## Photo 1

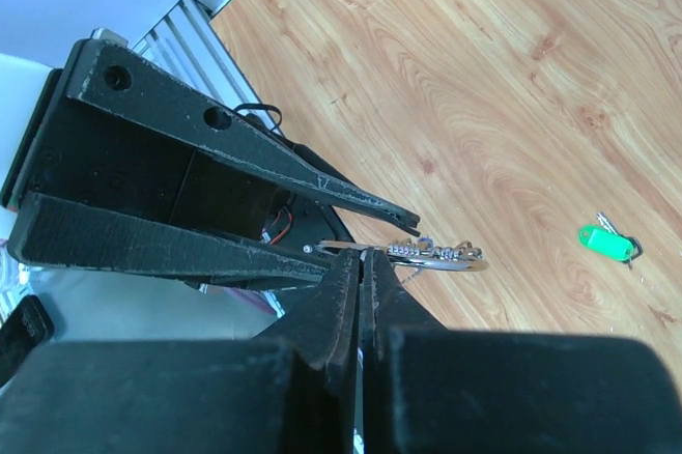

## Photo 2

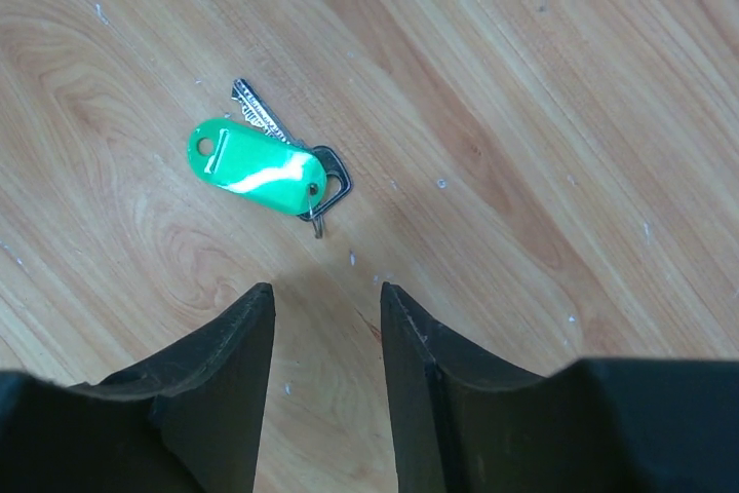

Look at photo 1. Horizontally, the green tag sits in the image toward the right.
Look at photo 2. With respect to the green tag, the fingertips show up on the right side of the frame.
